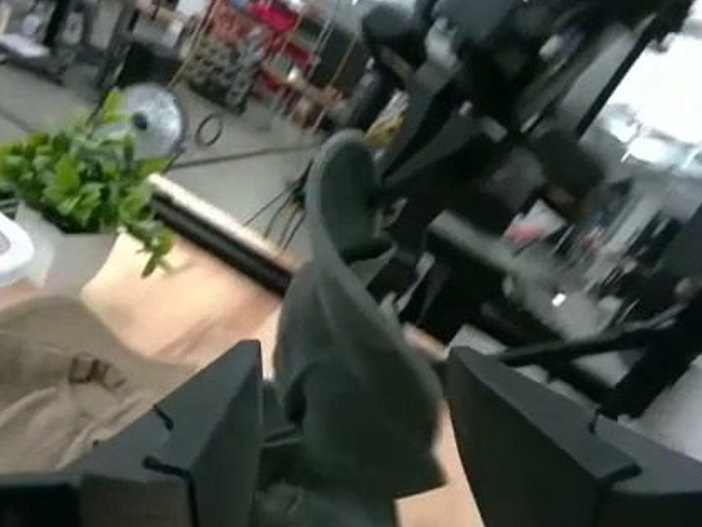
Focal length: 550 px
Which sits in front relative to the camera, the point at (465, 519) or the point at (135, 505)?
the point at (135, 505)
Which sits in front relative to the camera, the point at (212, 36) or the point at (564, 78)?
the point at (564, 78)
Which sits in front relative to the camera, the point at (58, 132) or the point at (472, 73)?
the point at (472, 73)
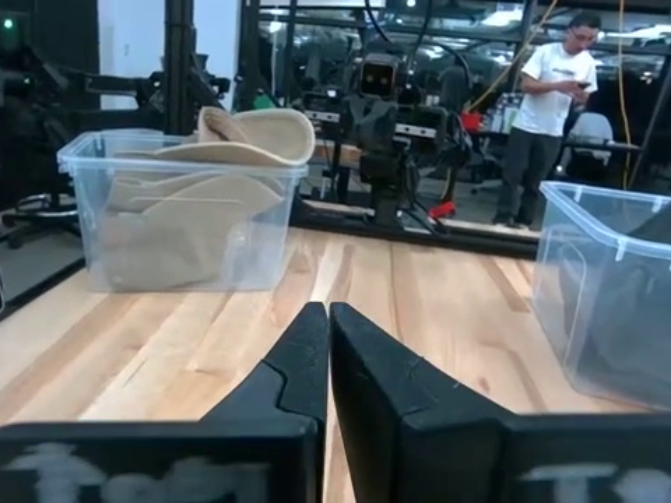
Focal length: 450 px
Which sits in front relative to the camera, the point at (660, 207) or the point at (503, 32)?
the point at (660, 207)
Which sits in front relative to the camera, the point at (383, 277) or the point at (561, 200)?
the point at (561, 200)
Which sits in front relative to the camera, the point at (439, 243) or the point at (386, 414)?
the point at (386, 414)
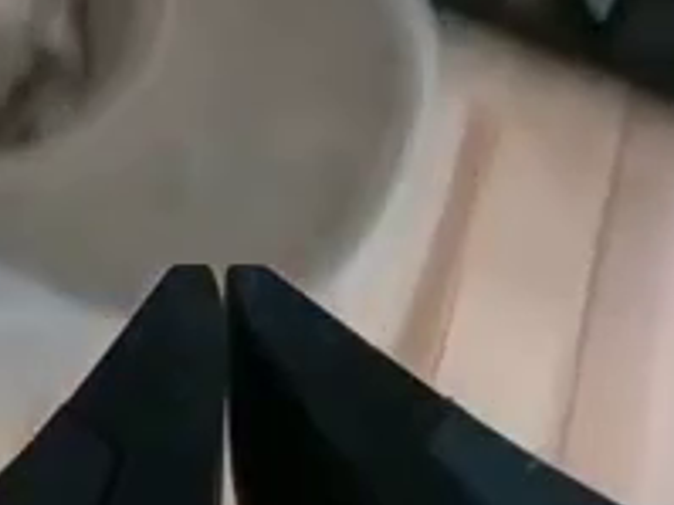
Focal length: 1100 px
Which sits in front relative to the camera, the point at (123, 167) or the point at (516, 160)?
the point at (123, 167)
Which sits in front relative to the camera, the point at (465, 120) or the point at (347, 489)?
the point at (347, 489)
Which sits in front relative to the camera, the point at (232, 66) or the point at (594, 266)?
the point at (232, 66)
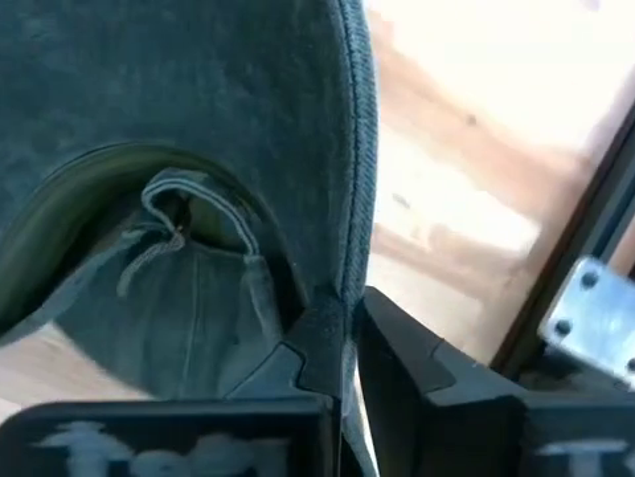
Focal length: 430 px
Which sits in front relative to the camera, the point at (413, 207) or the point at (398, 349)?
the point at (398, 349)
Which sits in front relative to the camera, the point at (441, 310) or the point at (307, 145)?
the point at (307, 145)
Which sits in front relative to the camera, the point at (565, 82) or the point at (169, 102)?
the point at (169, 102)
